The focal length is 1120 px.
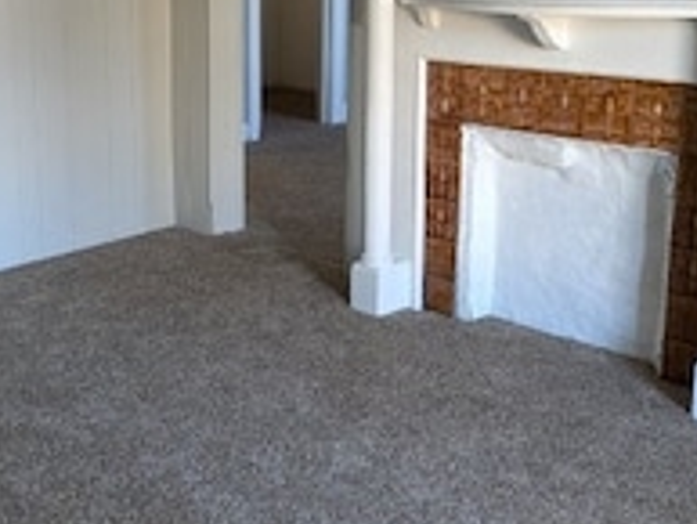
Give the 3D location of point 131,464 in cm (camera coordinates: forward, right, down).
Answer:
(297, -58, 53)

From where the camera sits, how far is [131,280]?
4.47 m

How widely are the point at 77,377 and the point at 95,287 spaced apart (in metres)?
0.92

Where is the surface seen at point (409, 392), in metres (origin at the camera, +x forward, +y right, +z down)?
(3.52, 0.16, 0.38)

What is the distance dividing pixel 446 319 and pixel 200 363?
95 cm

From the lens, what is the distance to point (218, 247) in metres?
4.94

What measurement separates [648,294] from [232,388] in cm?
133

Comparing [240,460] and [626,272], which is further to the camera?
[626,272]

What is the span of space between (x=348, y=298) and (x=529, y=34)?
118cm

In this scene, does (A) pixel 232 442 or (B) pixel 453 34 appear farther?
(B) pixel 453 34

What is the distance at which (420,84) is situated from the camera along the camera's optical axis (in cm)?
403

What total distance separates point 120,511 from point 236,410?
2.16 feet

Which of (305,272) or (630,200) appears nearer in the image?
(630,200)

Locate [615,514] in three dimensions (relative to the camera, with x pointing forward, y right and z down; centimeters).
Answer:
(289, 59, 58)

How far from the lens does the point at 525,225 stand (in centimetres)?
400

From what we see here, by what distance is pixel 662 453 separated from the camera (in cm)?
322

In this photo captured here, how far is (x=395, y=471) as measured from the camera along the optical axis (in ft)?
9.91

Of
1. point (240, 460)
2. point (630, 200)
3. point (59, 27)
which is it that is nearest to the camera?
point (240, 460)

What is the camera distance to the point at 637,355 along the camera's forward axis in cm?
385

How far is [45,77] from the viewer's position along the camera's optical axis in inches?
178

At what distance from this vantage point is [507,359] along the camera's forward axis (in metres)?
3.80

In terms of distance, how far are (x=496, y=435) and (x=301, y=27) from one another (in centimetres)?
607

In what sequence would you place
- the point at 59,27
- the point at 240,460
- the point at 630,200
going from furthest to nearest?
1. the point at 59,27
2. the point at 630,200
3. the point at 240,460
